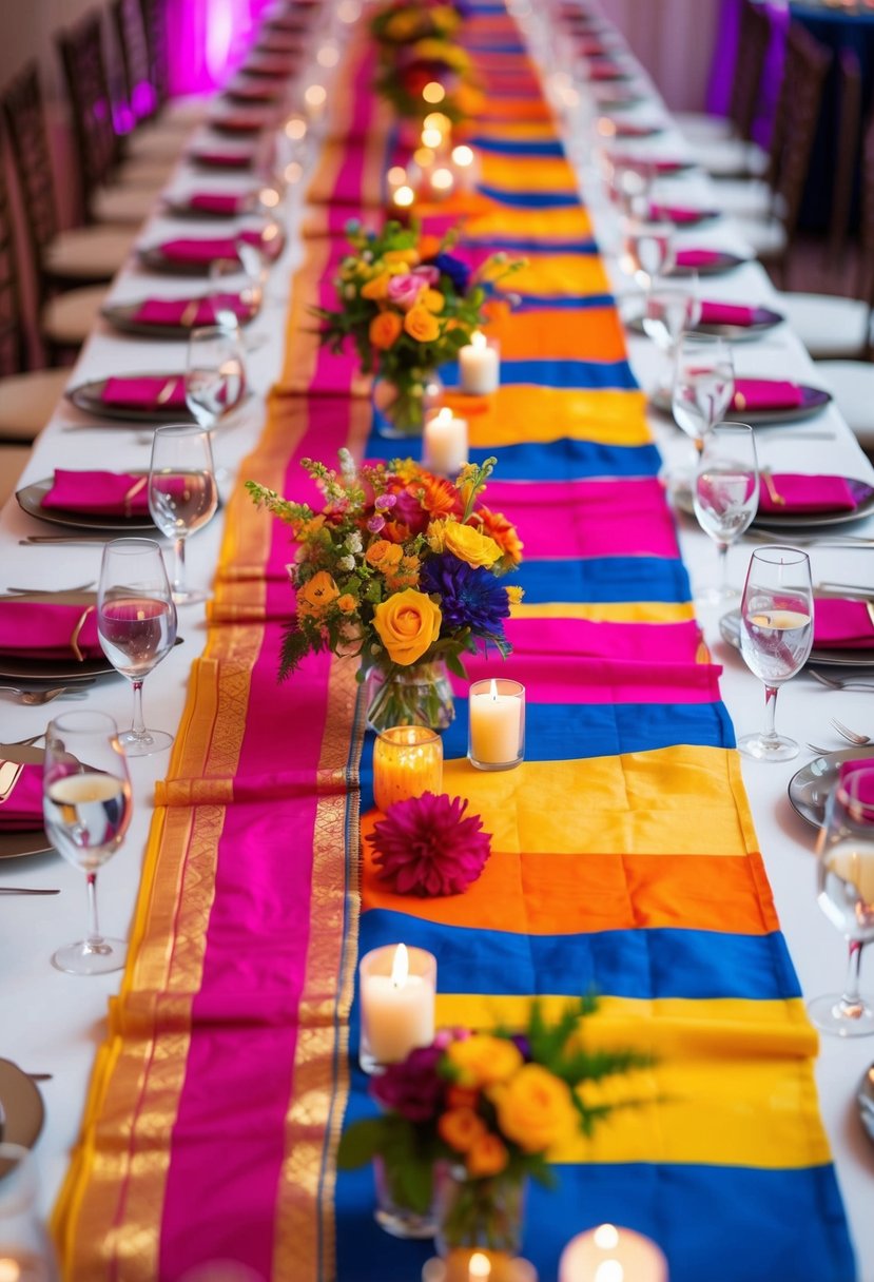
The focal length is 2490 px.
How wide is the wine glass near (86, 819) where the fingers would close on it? About 0.07 meters
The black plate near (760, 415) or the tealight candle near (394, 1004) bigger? The black plate
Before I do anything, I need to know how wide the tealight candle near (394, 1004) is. About 0.06 meters
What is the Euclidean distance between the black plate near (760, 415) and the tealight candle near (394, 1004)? About 1.50 meters
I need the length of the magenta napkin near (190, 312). About 0.18 meters
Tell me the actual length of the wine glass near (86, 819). About 0.22 meters
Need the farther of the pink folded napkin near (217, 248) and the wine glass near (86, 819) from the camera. The pink folded napkin
